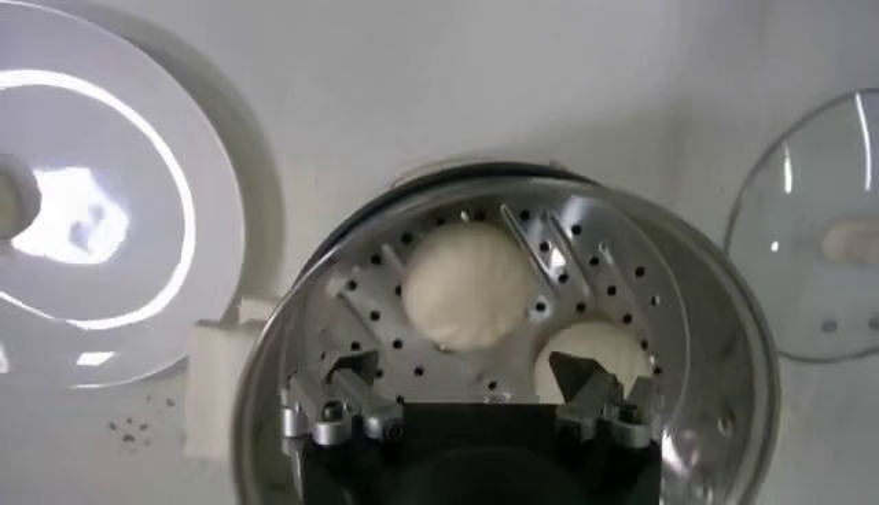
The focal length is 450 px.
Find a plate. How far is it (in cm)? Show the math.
Position in the image: (124, 220)
Edge pixels: (122, 39), (122, 382)
Size in pixels = 382 - 39 = 343 px
True size ~ 30.8 cm
Distance = focal length * true size / size in pixels = 450 * 30.8 / 343 = 40.4 cm
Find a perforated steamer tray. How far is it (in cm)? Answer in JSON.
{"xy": [624, 272], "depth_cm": 30.0}
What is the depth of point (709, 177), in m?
0.44
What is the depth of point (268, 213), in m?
0.41
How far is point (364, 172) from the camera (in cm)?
40.9
